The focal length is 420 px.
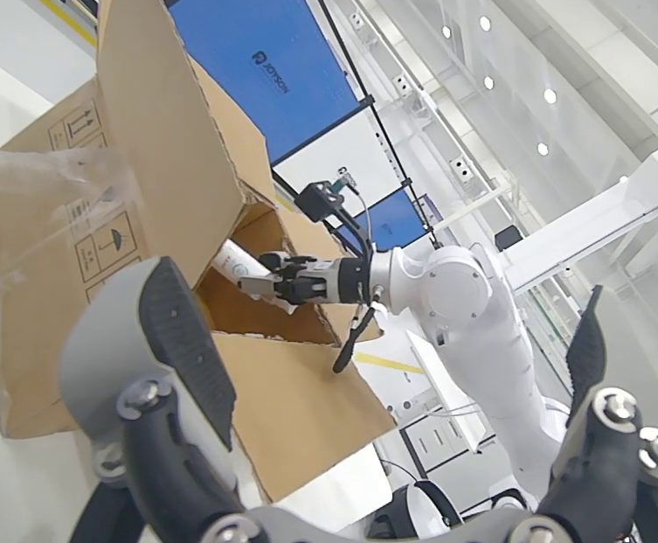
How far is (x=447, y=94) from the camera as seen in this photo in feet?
23.196

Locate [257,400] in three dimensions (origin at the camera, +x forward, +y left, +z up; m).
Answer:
(0.297, 0.049, -0.090)

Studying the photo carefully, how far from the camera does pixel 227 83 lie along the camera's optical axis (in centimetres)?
294.5

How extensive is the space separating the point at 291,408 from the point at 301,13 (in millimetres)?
2896

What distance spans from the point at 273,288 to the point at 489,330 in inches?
9.63

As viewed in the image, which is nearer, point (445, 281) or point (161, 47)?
point (161, 47)

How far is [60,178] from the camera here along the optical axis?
36.3cm

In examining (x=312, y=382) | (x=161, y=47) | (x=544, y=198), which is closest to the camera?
(x=161, y=47)

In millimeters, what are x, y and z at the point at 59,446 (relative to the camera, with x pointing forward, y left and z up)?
(350, 213, -139)

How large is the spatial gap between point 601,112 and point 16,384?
246.61 inches

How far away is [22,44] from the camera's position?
68.99 inches

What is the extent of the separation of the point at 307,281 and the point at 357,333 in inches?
3.31

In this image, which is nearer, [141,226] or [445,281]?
[141,226]

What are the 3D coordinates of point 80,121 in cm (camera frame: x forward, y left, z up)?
(38.1, 21.4, 13.0)

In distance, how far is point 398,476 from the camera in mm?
2445

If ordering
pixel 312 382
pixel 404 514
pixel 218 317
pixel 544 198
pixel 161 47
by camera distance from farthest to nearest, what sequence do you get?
pixel 544 198 > pixel 404 514 > pixel 218 317 > pixel 312 382 > pixel 161 47

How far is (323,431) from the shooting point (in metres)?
0.345

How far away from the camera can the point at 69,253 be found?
0.349 meters

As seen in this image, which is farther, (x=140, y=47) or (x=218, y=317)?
(x=218, y=317)

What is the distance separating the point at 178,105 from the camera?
0.284 metres

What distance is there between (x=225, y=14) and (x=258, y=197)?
247.0 cm

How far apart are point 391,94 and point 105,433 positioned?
7.508m

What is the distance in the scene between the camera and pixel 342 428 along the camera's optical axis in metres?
0.374
